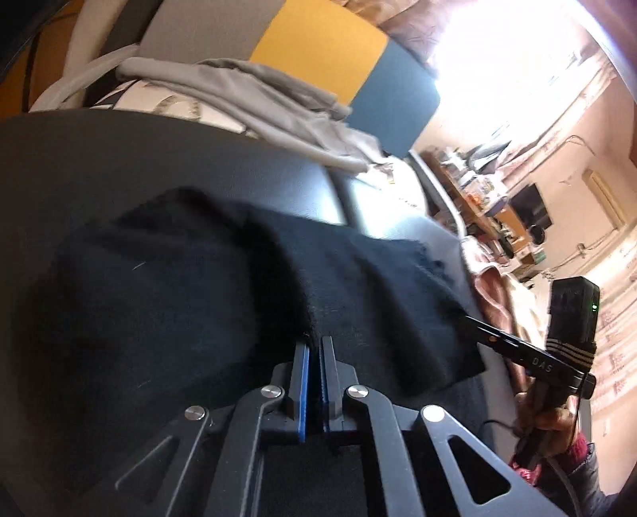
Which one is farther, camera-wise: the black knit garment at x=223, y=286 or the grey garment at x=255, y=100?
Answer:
Ranking the black knit garment at x=223, y=286 and the grey garment at x=255, y=100 by depth, the farther comes out as the grey garment.
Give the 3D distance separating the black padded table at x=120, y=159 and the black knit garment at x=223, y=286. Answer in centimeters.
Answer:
Measured point to point, the black padded table at x=120, y=159 and the black knit garment at x=223, y=286 are 17.2 centimeters apart.
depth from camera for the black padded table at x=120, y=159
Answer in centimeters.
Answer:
The z-distance from the camera to the black padded table at x=120, y=159 is 15.7 centimeters.
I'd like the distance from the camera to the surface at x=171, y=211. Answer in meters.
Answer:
The distance between the lens and the surface at x=171, y=211 is 0.158 meters.
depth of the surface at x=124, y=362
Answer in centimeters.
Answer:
The camera is separated from the surface at x=124, y=362 by 9.8 centimeters.
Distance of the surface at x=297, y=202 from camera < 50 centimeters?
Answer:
yes
